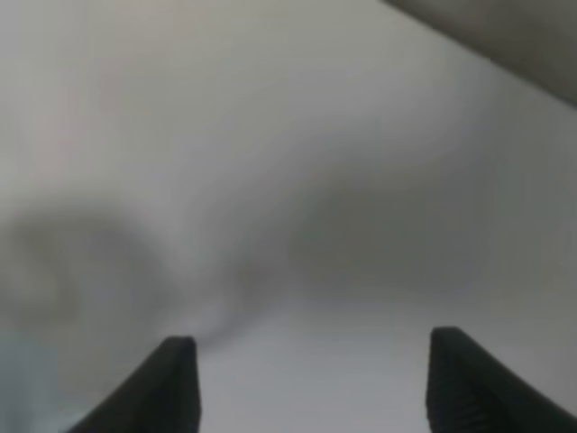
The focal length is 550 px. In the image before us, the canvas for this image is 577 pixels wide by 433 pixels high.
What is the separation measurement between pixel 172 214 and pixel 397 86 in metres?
0.092

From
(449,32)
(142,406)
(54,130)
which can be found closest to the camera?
(142,406)

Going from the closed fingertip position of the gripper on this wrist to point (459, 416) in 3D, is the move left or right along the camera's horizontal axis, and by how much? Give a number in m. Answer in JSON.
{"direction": "right", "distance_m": 0.031}

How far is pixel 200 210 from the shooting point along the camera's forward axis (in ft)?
0.624

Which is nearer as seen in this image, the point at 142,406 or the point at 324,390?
the point at 142,406

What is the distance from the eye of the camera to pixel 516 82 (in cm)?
20.7

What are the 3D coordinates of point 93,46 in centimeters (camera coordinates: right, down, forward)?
(-6.6, -5.7, 18.6)

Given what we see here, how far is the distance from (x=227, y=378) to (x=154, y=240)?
5.3 cm

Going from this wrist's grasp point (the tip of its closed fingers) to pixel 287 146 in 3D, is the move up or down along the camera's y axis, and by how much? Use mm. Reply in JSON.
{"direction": "up", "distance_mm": 55}

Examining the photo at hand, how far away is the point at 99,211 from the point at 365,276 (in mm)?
95

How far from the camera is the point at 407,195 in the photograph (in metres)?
0.201

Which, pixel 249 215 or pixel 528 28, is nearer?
pixel 249 215

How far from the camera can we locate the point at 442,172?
20.3 cm

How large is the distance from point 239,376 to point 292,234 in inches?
2.06

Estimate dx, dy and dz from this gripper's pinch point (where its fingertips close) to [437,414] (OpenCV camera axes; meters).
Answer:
(0.030, 0.013, 0.002)

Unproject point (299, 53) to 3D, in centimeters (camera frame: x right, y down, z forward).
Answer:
(0.3, -5.8, 19.4)

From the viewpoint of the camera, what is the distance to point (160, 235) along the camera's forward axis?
0.617 feet

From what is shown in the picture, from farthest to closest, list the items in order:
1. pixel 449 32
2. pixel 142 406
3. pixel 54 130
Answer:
pixel 449 32 → pixel 54 130 → pixel 142 406

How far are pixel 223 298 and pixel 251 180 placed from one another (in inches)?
1.65

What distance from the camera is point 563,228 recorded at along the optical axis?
20.7 centimetres

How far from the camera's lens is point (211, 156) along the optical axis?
0.191 meters

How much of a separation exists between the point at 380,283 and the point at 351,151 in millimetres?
49

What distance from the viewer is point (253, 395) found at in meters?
0.190

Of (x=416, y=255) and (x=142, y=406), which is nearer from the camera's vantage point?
(x=142, y=406)

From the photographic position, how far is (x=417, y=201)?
201 millimetres

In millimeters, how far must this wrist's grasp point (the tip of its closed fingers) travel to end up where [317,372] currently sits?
78

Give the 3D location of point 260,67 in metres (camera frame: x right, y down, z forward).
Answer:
(-0.011, -0.053, 0.194)
